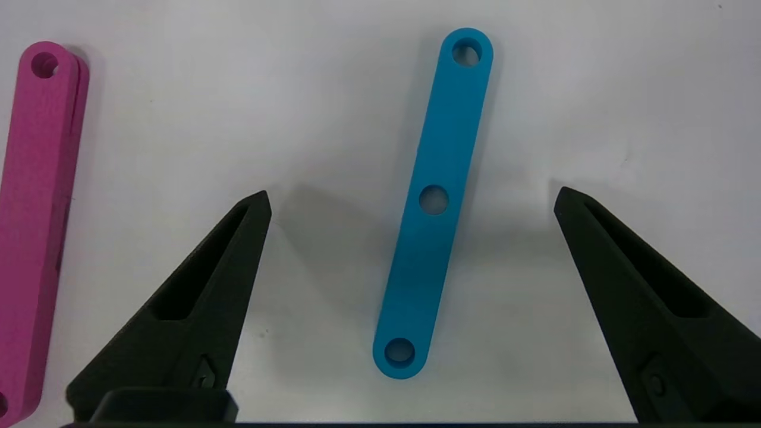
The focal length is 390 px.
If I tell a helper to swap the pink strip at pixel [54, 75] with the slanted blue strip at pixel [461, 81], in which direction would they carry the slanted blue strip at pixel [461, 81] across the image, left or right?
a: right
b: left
b
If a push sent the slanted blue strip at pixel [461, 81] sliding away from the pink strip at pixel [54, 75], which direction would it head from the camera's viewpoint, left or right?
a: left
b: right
b
